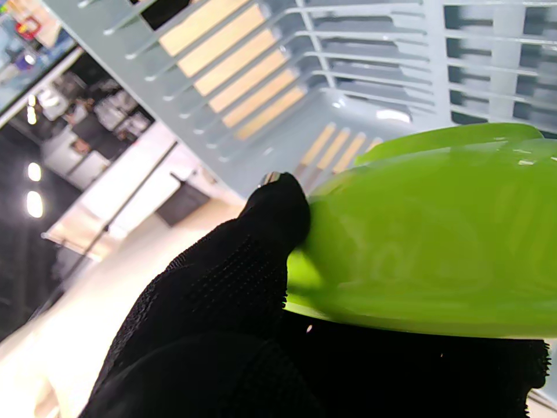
Operator: Depth order question: does the point at x=278, y=22 come after the point at x=165, y=226 going away from the camera? Answer yes or no.
Robot: No
Operator: distance camera the green bowl located at x=478, y=232
Robot: 8.4 centimeters
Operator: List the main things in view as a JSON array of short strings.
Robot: ["plastic basket", "shiny rounded object", "black gripper fingers", "ceiling lights"]
Operator: How far would I have to move to get from the green bowl located at x=478, y=232 to the point at x=428, y=24 in a straight line?
Robot: 17.7 centimeters
Operator: How much distance separates the camera from the point at x=98, y=115?
Robot: 308.9 centimeters
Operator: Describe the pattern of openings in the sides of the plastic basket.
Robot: The basket's sides have rows of long, narrow slots separated by thin bars.
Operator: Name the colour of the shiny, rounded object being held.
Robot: It is bright lime green.
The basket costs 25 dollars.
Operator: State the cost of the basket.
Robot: The basket costs 25 dollars.
